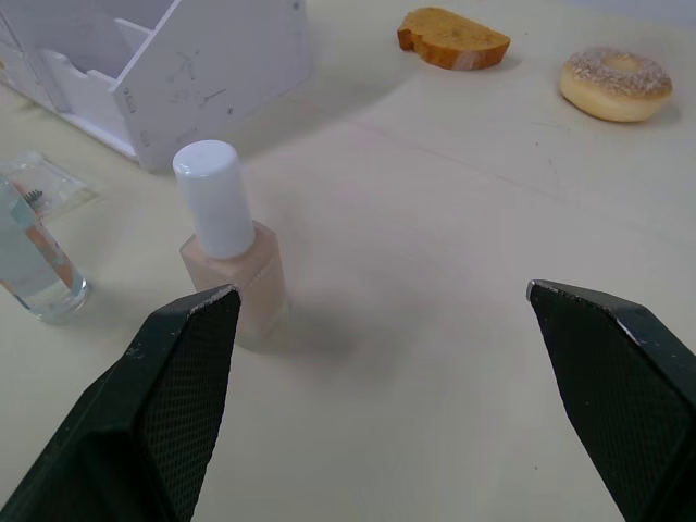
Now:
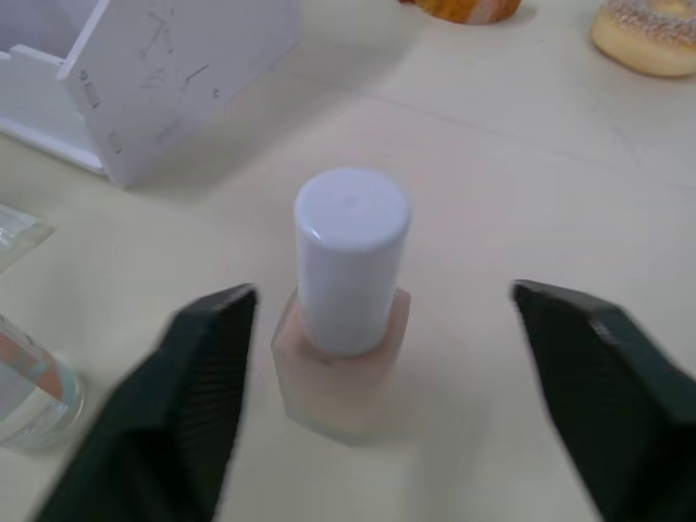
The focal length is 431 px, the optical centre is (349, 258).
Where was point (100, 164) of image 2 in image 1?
[134, 153]
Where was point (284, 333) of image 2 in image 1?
[192, 245]
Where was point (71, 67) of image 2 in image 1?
[118, 85]
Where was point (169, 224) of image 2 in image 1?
[173, 198]
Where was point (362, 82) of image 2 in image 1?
[349, 110]
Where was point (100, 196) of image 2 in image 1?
[132, 176]
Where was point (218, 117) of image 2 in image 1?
[229, 129]
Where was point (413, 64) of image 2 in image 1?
[396, 99]
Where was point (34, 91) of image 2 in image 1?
[98, 100]
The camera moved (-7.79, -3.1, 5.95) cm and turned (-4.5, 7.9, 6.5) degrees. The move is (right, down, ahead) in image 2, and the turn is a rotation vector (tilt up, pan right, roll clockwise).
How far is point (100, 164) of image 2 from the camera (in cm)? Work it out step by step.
Same point in image 1: (134, 153)
Lens distortion: small
Without the rotation = (134, 153) rotated by (4.5, -7.9, -6.5) degrees = (34, 137)
Shift in x = 34 - 100 = -66 px
Pixels from centre = 34 - 349 = -315 px
Depth = (focal length * move right - pixels from centre * move ahead) / shift = (431 * (-7.79) - (-315) * 5.95) / (-66) = (-3357.49 - (-1874.25)) / (-66) = -1483.24 / (-66) = 22.5 cm
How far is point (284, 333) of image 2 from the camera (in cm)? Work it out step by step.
Same point in image 1: (192, 245)
Lens distortion: small
Without the rotation = (192, 245) rotated by (4.5, -7.9, -6.5) degrees = (117, 232)
Shift in x = 117 - 284 = -167 px
Pixels from centre = 117 - 349 = -232 px
Depth = (focal length * move right - pixels from centre * move ahead) / shift = (431 * (-7.79) - (-232) * 5.95) / (-167) = (-3357.49 - (-1380.4)) / (-167) = -1977.09 / (-167) = 11.8 cm
